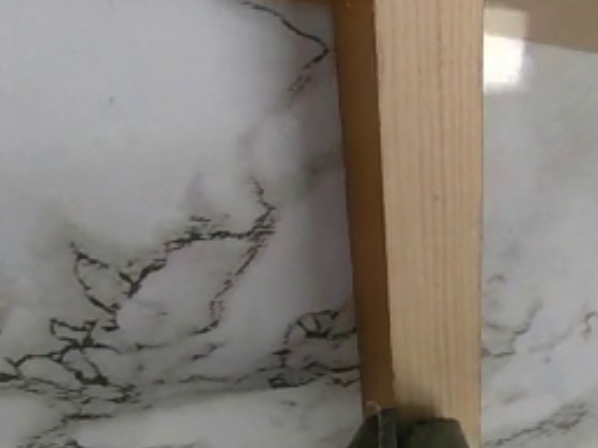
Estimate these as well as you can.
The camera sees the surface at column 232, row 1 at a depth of 13.3 centimeters.
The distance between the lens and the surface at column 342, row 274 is 15.6 centimeters.
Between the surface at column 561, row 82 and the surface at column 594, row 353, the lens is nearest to the surface at column 561, row 82.
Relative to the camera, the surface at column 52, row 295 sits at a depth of 14.6 centimeters.
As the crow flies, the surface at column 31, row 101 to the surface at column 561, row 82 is 8.1 centimeters.
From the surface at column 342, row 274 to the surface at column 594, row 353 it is 5.9 centimeters.
